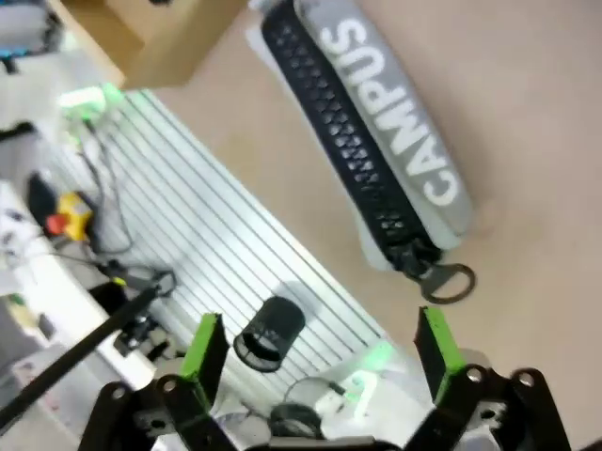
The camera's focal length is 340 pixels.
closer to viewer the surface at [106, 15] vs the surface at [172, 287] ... surface at [106, 15]
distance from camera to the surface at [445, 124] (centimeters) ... 24.4
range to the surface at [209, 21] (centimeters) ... 24.0
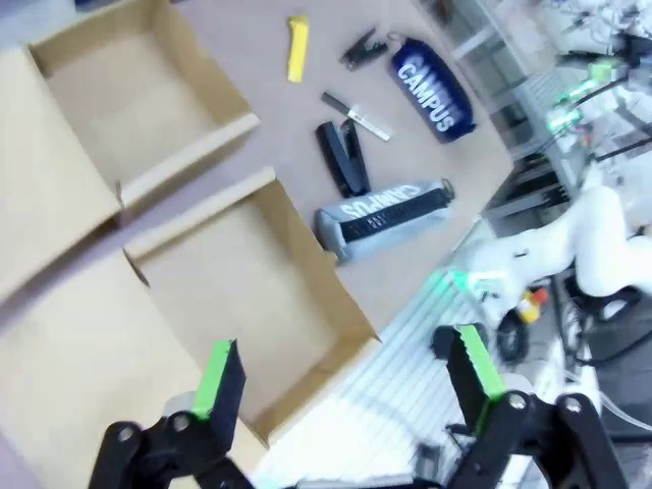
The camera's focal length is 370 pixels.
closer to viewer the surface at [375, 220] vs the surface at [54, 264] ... surface at [54, 264]
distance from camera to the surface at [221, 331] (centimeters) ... 41.5
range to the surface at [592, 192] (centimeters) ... 64.7
